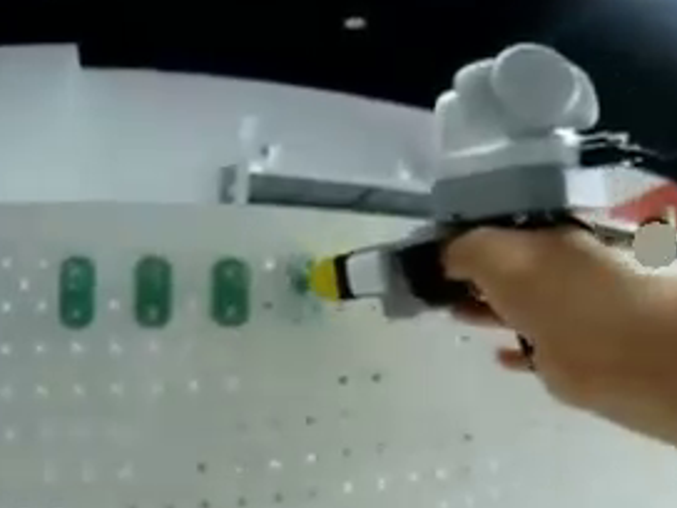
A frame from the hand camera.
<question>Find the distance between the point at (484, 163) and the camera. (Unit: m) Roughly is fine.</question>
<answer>About 0.21 meters.</answer>
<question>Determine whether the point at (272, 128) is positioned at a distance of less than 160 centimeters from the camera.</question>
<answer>No.</answer>
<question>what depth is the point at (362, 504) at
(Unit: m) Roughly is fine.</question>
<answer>About 0.35 meters.</answer>
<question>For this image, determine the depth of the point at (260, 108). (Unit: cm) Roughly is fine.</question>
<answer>About 303 centimeters.</answer>
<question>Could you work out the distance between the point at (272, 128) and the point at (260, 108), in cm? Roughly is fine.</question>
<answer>About 15 centimeters.</answer>
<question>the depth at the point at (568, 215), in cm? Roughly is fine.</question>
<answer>About 22 centimeters.</answer>
